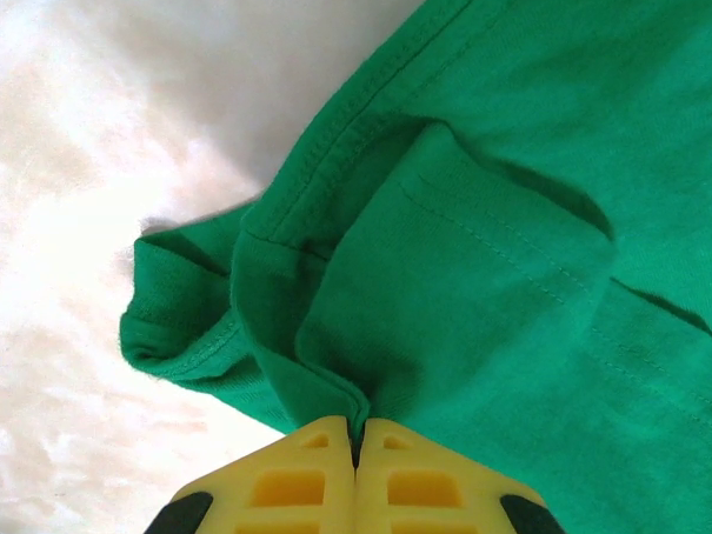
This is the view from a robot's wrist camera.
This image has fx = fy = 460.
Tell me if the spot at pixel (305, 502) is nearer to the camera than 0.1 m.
Yes
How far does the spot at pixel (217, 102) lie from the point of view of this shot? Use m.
Roughly 0.117 m from the viewpoint.
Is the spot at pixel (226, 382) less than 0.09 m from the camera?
No
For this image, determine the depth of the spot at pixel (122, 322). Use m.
Depth: 0.120 m.
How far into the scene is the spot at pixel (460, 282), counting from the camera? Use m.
It's about 0.129 m away.
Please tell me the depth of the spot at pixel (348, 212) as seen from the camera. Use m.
The camera is 0.127 m from the spot at pixel (348, 212).
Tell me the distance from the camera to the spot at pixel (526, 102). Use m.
0.122 m, roughly.
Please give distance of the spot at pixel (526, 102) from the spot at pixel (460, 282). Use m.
It comes to 0.051 m.
